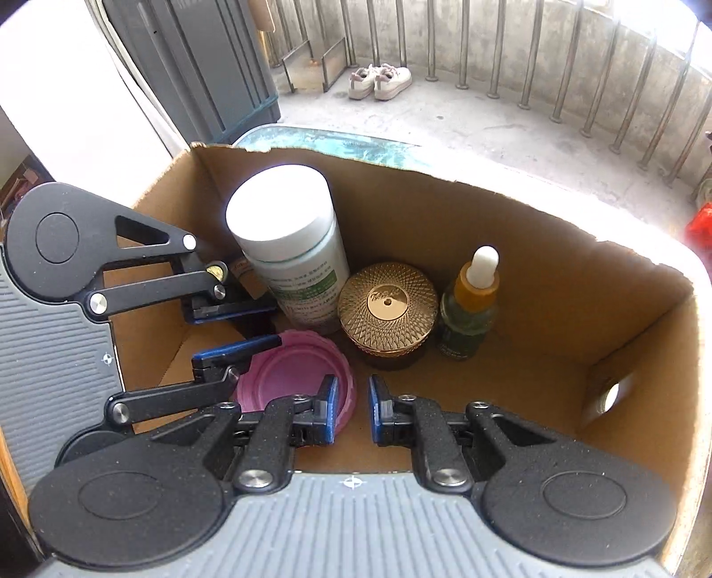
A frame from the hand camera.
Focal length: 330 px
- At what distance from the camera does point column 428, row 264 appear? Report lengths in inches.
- 8 in
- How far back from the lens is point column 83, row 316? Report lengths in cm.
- 8 cm
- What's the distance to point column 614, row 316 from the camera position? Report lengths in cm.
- 15 cm
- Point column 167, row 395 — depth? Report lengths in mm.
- 107 mm
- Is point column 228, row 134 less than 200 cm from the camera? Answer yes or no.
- yes
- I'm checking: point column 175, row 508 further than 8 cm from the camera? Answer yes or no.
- no
